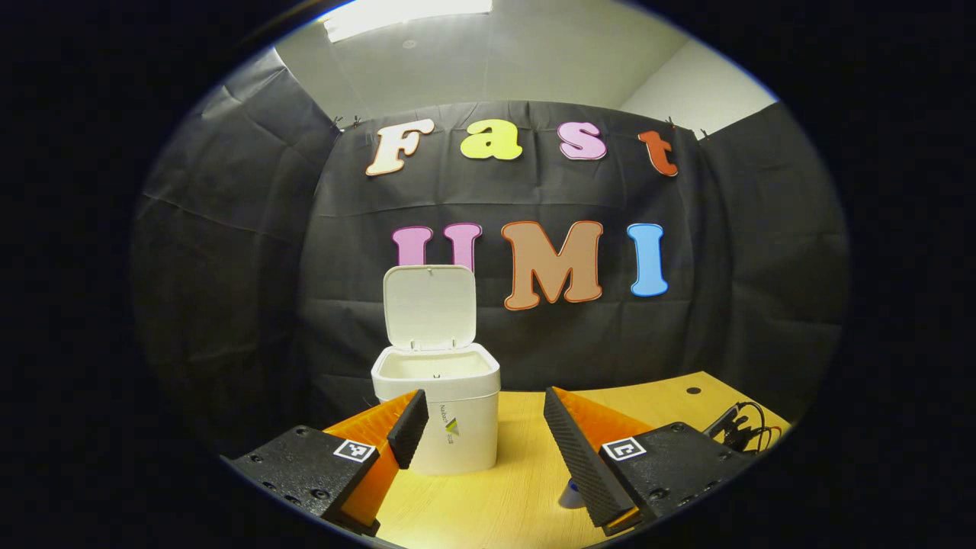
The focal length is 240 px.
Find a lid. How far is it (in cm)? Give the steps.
Position in the image: (428, 290)
Edges: (383, 307), (476, 307)
Apparent size = 476 − 383 = 93 px
Real size ≈ 18.9 cm
Depth = focal length × real size / apparent size = 240 × 18.9 / 93 = 48.8 cm
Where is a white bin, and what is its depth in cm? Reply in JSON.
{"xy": [435, 361], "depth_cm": 46.9}
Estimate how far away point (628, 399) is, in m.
0.53
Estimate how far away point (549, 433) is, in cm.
45.2
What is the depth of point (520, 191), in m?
0.75
